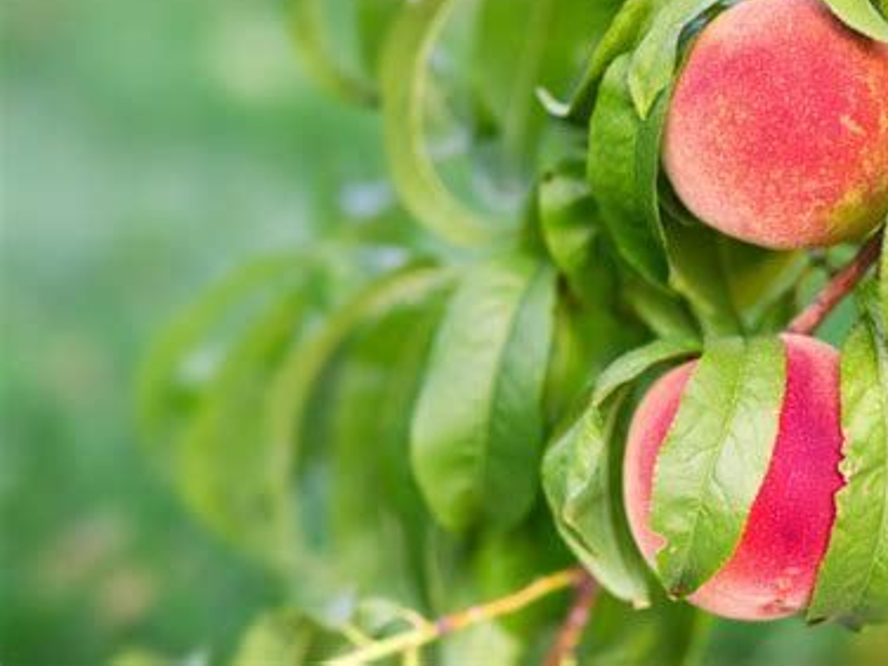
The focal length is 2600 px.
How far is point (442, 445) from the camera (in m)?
0.733
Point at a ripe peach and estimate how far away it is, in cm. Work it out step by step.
Position in the image: (780, 494)
Endpoints: (738, 617), (782, 336)
Apparent size = √((782 - 738)² + (617 - 336)²) = 284 px
Real size ≈ 7.0 cm
Distance from the camera = focal length · real size / apparent size = 2600 · 7.0 / 284 = 64.1 cm
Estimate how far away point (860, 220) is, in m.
0.637
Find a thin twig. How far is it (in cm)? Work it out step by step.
Position in the image: (837, 286)
Endpoints: (797, 331), (882, 232)
Apparent size = √((882 - 797)² + (331 - 232)²) = 130 px
Real size ≈ 3.4 cm
Distance from the camera = focal length · real size / apparent size = 2600 · 3.4 / 130 = 68.0 cm
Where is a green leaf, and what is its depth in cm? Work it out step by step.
Position in the image: (886, 480)
Endpoints: (870, 622), (875, 312)
Apparent size = √((875 - 870)² + (622 - 312)²) = 310 px
Real size ≈ 7.4 cm
Distance from the camera = focal length · real size / apparent size = 2600 · 7.4 / 310 = 62.1 cm
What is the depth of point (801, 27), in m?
0.629
